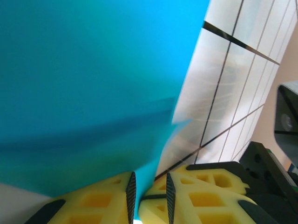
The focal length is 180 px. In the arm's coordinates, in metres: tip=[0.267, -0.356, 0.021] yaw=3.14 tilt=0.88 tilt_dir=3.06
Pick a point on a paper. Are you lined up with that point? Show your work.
Paper: pixel (93, 84)
Spot straight below the gripper: (133, 169)
Offset right in the picture ~ -0.017 m
Offset up in the picture ~ 0.053 m
Picture right, in the arm's axes = (cos(yaw), sin(yaw)) = (cos(3.14), sin(3.14)) = (-1.000, 0.002)
Picture up, in the arm's axes = (-sin(yaw), cos(yaw)) = (-0.002, -1.000)
Move = offset right * picture right + offset up * picture up = -0.017 * (-1.000, 0.002) + 0.053 * (-0.002, -1.000) = (0.017, -0.053) m
Goal = tip + move = (0.267, -0.356) + (0.017, -0.053) = (0.284, -0.409) m
Distance to move = sqrt(0.017**2 + (-0.053)**2) = 0.056 m
Lined up (within 0.02 m)? 0.056 >= 0.02, so no
